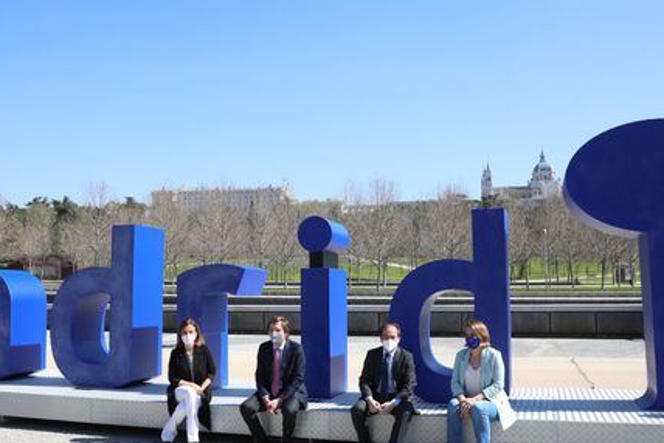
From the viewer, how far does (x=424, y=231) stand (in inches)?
1874

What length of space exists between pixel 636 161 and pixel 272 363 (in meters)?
4.95

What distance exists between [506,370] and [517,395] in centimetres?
83

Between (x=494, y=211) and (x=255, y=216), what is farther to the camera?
(x=255, y=216)

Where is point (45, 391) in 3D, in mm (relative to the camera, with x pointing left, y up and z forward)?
(3893, -2313, 9513)

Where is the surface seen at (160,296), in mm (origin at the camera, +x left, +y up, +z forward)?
(2516, -1105, 10339)

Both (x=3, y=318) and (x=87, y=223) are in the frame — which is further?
(x=87, y=223)

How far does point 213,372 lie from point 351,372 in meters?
5.71

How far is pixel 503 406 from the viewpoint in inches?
303

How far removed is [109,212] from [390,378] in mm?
52132

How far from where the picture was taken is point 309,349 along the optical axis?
9159mm

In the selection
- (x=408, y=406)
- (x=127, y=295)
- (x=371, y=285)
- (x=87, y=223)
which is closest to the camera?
(x=408, y=406)

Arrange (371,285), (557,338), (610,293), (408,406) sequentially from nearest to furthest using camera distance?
(408,406) → (557,338) → (610,293) → (371,285)

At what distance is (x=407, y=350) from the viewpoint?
8684 millimetres

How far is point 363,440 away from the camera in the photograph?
7889 millimetres

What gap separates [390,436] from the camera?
7.88 metres

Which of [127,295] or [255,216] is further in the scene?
[255,216]

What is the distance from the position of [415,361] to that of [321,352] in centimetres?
117

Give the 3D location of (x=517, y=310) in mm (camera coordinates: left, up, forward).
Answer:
(-5245, -2536, 20589)

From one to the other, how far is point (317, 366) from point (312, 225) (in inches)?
72.1

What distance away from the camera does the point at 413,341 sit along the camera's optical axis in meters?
8.92

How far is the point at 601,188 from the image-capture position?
8.71m

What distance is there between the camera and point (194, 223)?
5534 cm
